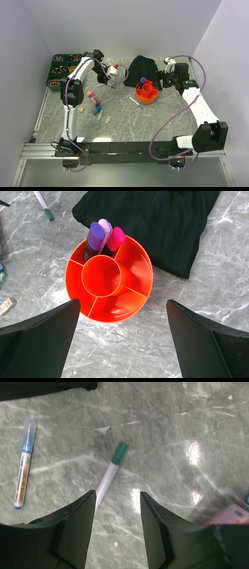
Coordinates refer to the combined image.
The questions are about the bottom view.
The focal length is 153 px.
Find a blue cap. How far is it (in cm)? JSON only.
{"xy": [28, 436], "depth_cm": 20.8}
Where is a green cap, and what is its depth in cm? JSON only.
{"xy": [120, 453], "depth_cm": 19.9}
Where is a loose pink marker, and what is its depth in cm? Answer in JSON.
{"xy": [229, 514], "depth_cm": 18.2}
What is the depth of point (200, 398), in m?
0.184
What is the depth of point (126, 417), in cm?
19.6
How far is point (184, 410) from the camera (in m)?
0.188
